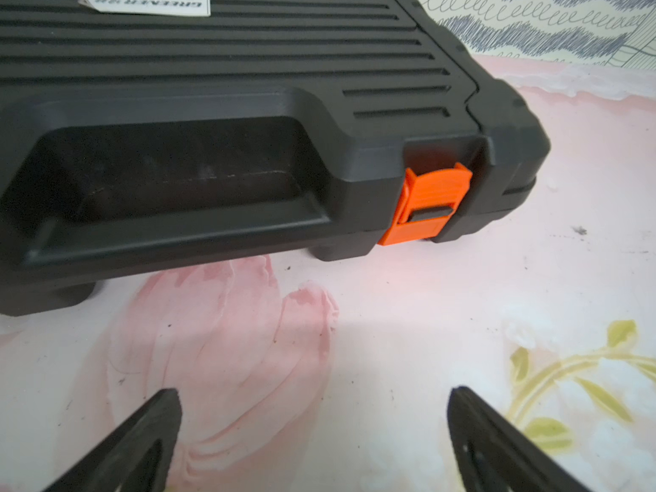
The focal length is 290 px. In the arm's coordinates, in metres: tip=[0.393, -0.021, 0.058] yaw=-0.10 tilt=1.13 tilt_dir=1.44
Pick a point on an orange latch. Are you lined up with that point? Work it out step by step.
Orange latch: at (434, 192)
Where the gripper would land if lowered vertically: (306, 423)
Error right in the picture ~ 0.056 m
Error up in the picture ~ 0.082 m
Picture right, in the arm's axes = (cos(yaw), sin(yaw)) = (cos(-0.10), sin(-0.10)) = (0.995, -0.100)
Picture up, in the arm's axes = (-sin(yaw), cos(yaw)) = (0.100, 0.995)
Move = error right * picture right + error up * picture up = 0.056 * (0.995, -0.100) + 0.082 * (0.100, 0.995) = (0.064, 0.076) m
Goal = tip + move = (0.393, -0.021) + (0.064, 0.076) = (0.457, 0.055) m
Distance to move = sqrt(0.064**2 + 0.076**2) = 0.099 m
Lined up (within 0.02 m)? 0.099 >= 0.02, so no
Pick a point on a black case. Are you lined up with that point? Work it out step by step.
Black case: at (122, 145)
Where the gripper would land if lowered vertically: (306, 423)
Error right in the picture ~ -0.084 m
Error up in the picture ~ 0.088 m
Picture right, in the arm's axes = (cos(yaw), sin(yaw)) = (cos(-0.10), sin(-0.10)) = (0.995, -0.100)
Picture up, in the arm's axes = (-sin(yaw), cos(yaw)) = (0.100, 0.995)
Move = error right * picture right + error up * picture up = -0.084 * (0.995, -0.100) + 0.088 * (0.100, 0.995) = (-0.075, 0.096) m
Goal = tip + move = (0.393, -0.021) + (-0.075, 0.096) = (0.318, 0.075) m
Distance to move = sqrt((-0.075)**2 + 0.096**2) = 0.122 m
Lined up (within 0.02 m)? 0.122 >= 0.02, so no
